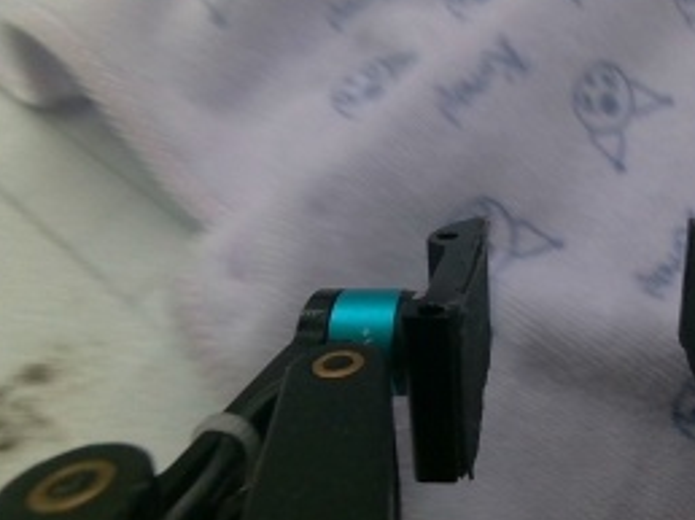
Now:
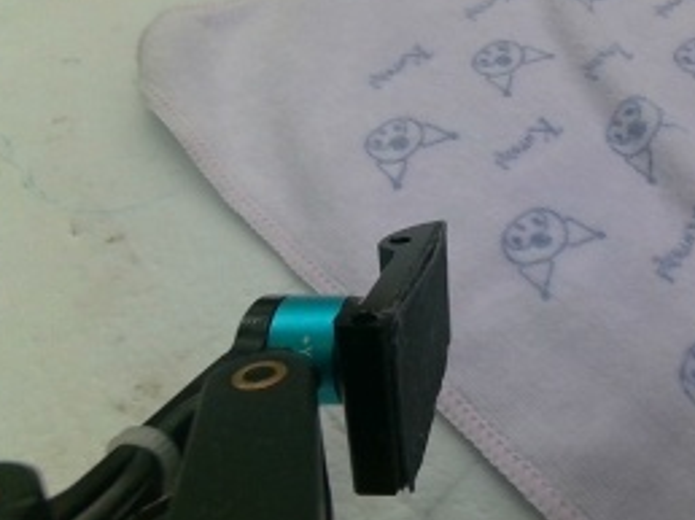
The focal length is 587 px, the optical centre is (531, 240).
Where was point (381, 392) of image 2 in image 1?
on the gripper
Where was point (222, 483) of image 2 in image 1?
on the gripper
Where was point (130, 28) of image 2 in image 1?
out of view
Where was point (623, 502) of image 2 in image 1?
[330, 269]
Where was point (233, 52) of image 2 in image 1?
out of view
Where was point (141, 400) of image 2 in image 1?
out of view
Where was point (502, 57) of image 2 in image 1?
out of view
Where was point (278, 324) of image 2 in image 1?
on the gripper
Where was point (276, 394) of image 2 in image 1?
on the gripper
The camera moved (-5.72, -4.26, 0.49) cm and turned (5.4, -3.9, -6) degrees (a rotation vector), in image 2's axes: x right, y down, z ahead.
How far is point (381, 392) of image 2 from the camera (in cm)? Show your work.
Match in image 1: it moves with the camera, so can't triangulate
Depth ≈ 7.2 cm
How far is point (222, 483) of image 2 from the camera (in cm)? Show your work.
Match in image 1: it moves with the camera, so can't triangulate
Depth ≈ 5.3 cm
